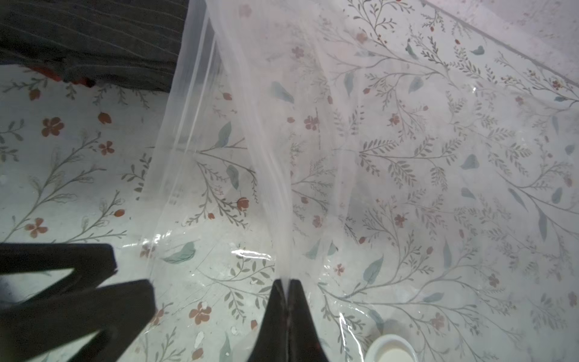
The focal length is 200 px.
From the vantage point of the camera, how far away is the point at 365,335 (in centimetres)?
20.2

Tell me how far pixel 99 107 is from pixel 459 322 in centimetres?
42.4

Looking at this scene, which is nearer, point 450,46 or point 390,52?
point 390,52

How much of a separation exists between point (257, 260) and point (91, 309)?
0.139 m

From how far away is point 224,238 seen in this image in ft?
0.625

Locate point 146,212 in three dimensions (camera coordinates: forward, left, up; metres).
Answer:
(0.181, 0.126, -0.029)

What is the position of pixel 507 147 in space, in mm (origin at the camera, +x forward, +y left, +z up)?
(282, -308, 39)

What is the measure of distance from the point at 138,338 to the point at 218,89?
0.722ft

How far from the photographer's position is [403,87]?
262mm

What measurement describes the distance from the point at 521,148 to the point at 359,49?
0.884ft

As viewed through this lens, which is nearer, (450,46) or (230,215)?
(230,215)

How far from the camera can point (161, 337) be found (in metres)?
0.169

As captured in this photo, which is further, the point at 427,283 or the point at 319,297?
the point at 427,283

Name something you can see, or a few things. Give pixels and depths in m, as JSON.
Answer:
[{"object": "dark striped shirt", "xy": [94, 38], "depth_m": 0.148}]

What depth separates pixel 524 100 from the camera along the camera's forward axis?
30.5 centimetres

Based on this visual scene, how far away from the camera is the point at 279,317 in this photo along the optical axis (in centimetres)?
7.2

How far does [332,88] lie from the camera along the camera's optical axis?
0.241m

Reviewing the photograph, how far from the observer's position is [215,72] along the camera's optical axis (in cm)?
21.4
